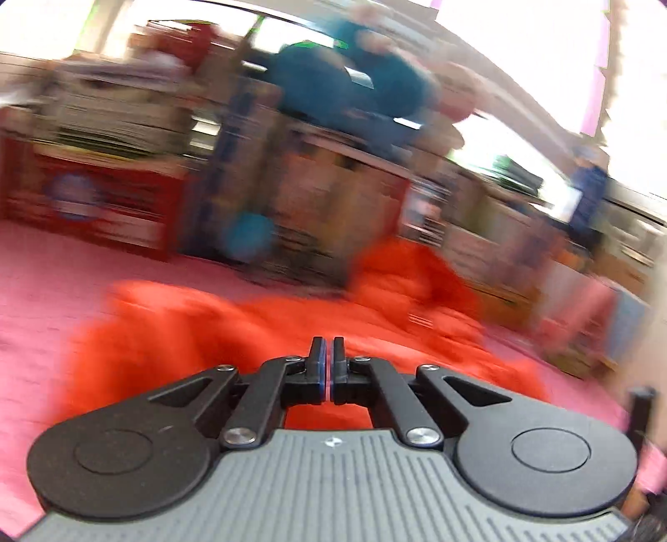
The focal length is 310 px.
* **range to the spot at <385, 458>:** 55 mm.
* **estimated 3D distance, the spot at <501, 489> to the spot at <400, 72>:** 533 mm.
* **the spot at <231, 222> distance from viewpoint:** 435 mm.
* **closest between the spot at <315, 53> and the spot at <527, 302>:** The spot at <315, 53>.
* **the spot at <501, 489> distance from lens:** 40 mm.
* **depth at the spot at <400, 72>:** 424 mm.
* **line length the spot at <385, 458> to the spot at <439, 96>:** 648 mm.
